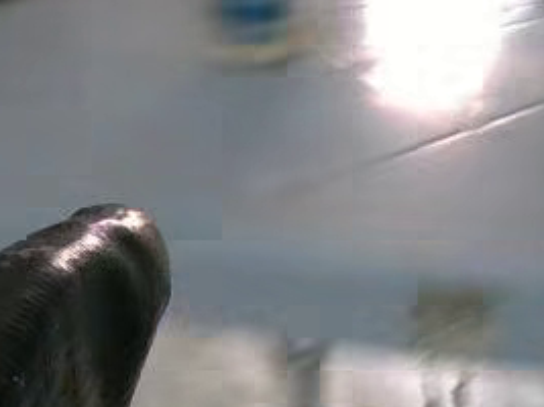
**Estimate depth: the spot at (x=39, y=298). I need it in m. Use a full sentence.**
From the lens, the spot at (x=39, y=298) is about 0.074m away.

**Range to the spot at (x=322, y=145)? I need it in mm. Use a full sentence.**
Looking through the camera, the spot at (x=322, y=145) is about 386mm away.

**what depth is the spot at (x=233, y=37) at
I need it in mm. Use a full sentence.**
The spot at (x=233, y=37) is at a depth of 473mm.

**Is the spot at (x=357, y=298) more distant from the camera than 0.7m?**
no

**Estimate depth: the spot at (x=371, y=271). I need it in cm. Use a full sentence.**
Seen from the camera, the spot at (x=371, y=271) lies at a depth of 28.5cm.

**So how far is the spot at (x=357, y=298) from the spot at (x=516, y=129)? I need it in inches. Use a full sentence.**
As the crow flies, the spot at (x=357, y=298) to the spot at (x=516, y=129) is 5.7in.

